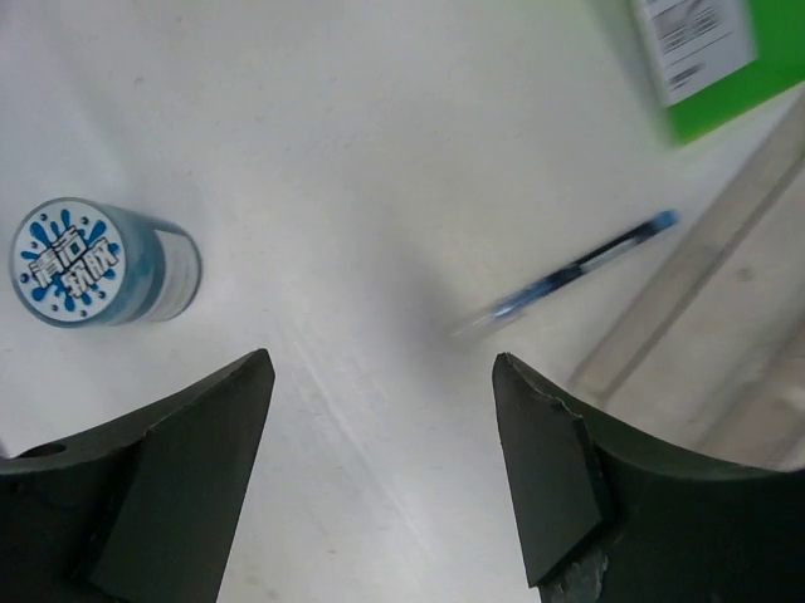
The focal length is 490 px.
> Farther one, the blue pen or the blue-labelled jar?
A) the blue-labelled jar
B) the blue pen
B)
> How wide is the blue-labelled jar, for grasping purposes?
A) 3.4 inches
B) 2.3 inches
B)
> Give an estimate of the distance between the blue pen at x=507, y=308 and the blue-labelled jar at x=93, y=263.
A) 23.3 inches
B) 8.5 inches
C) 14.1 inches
B)
